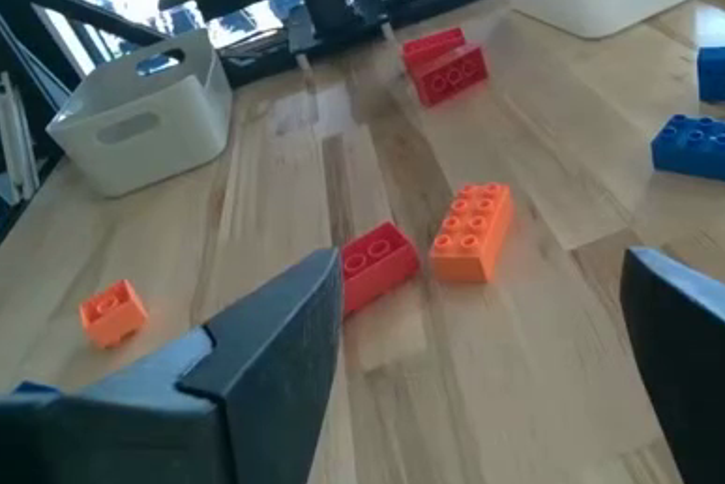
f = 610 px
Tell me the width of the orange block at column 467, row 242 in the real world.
37mm
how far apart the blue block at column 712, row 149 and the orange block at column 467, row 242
149mm
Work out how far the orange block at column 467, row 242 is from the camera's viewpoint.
340mm
